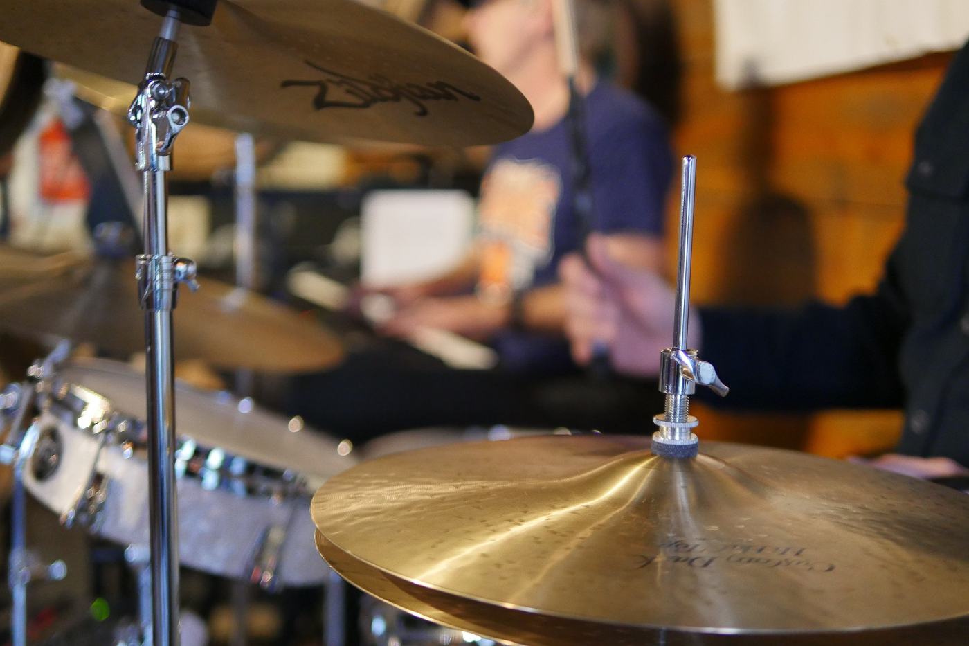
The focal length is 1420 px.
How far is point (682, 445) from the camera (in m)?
1.05
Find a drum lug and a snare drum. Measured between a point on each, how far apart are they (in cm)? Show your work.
Drum lug: at (89, 496), depth ~ 133.7 cm
Snare drum: at (210, 467), depth ~ 135.1 cm
Gap across the image ~ 11.5 cm
Depth gap = 135.1 - 133.7 = 1.4 cm
Total distance = sqrt(gap across the image**2 + depth gap**2) = sqrt(11.5**2 + 1.4**2) = 11.6 cm
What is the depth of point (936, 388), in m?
1.50
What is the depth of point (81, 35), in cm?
116.4
